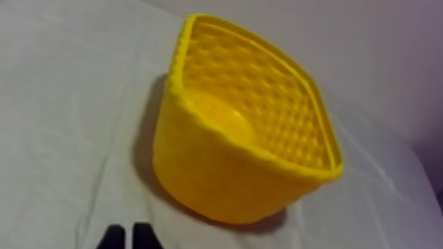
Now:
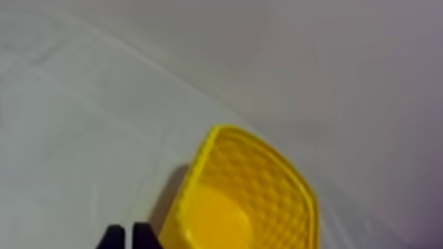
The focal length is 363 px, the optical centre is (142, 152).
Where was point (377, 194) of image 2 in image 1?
[368, 91]
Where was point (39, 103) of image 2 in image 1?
[0, 37]
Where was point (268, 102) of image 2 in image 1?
[238, 10]
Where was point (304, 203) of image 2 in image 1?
[300, 86]
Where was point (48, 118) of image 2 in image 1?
[12, 48]
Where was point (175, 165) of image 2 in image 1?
[155, 75]
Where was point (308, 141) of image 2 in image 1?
[287, 44]
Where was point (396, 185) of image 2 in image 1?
[384, 78]
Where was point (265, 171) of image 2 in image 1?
[251, 61]
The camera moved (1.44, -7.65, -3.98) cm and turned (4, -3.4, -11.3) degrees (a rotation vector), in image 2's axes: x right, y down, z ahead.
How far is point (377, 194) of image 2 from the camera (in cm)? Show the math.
In image 1: (368, 91)
Lens distortion: too large to triangulate
Depth by eye ~ 65.0 cm
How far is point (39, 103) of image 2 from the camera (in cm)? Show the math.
In image 1: (0, 37)
Lens distortion: too large to triangulate
Depth by eye ~ 45.7 cm
